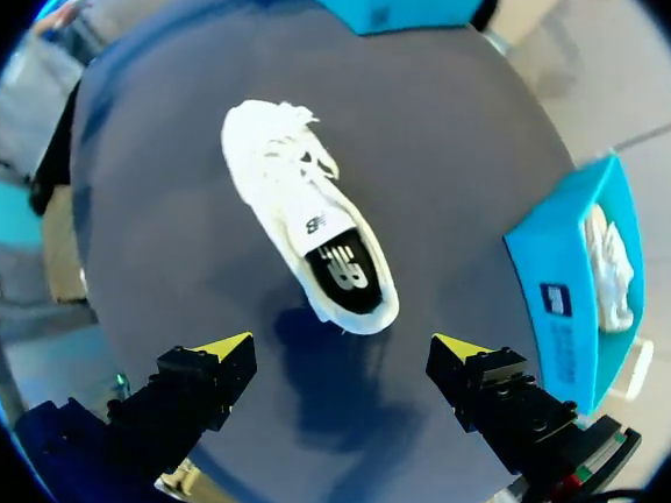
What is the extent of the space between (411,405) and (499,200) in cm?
32.7

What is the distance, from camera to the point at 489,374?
0.06 meters

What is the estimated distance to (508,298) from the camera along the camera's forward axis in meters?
0.30

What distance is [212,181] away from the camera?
0.930 feet

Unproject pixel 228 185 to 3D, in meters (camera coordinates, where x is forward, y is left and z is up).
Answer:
(0.284, 0.137, 0.083)

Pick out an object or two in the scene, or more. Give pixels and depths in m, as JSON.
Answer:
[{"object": "shoe", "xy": [309, 225], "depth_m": 0.191}]

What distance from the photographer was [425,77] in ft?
1.00

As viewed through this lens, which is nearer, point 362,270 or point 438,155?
point 362,270

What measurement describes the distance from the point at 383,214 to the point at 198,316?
0.27 m

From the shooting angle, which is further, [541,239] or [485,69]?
[485,69]

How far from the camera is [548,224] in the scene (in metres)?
0.22

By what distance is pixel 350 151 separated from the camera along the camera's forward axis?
11.57 inches

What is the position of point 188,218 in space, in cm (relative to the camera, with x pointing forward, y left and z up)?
(28.0, 19.3, 4.3)

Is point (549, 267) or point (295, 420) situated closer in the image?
point (549, 267)

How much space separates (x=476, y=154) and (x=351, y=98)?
20.2 centimetres

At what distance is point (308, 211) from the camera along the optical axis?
0.19 meters

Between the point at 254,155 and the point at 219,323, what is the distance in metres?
0.20

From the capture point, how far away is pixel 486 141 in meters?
0.31
